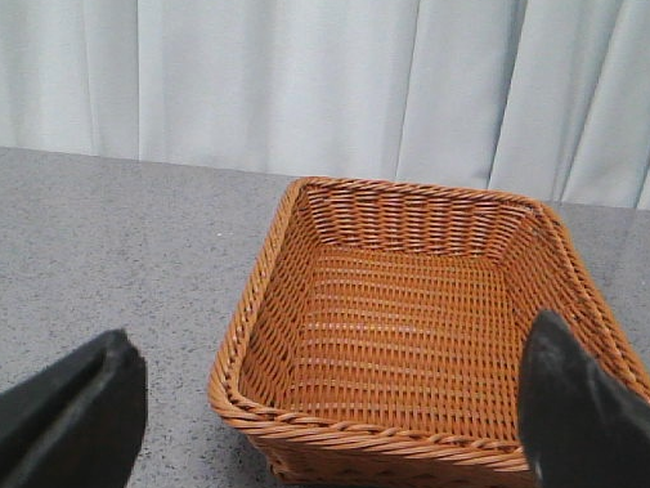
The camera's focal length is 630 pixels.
Input: does the camera sit more than 20cm from the empty brown wicker basket seen at (373, 438)
Reply YES or NO.
Output: YES.
Input: does the camera sit more than 110cm from point (501, 134)
Reply YES or NO.
Output: NO.
Input: does the camera sit more than 120cm from point (330, 144)
Reply YES or NO.
Output: NO.
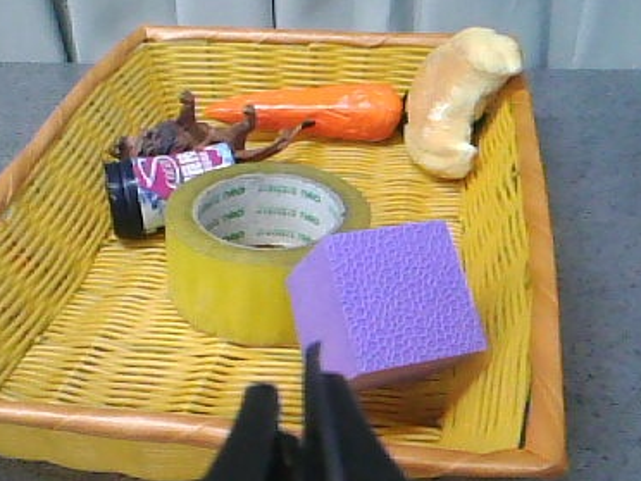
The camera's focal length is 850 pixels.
Input: does the camera sit more than 80cm from the carrot seen at (305, 112)
Reply YES or NO.
Output: NO.
Input: does the camera sit more than 70cm from the small dark can seen at (159, 185)
Reply YES or NO.
Output: NO.
Input: does the camera sit more than 18cm from the purple block seen at (390, 304)
Reply YES or NO.
Output: YES.
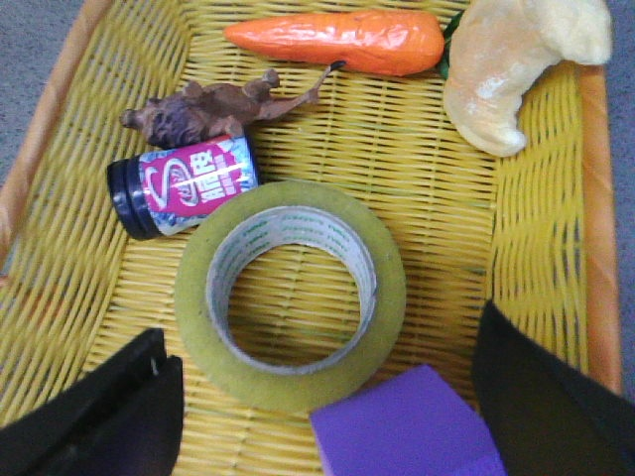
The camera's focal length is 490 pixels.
Input: does the camera sit more than 50cm from point (134, 64)
Reply YES or NO.
Output: NO.
Input: does the camera sit more than 12cm from the tape seen at (291, 295)
Reply YES or NO.
Output: YES.
Input: does the camera sit more than 20cm from point (192, 101)
Reply YES or NO.
Output: YES.
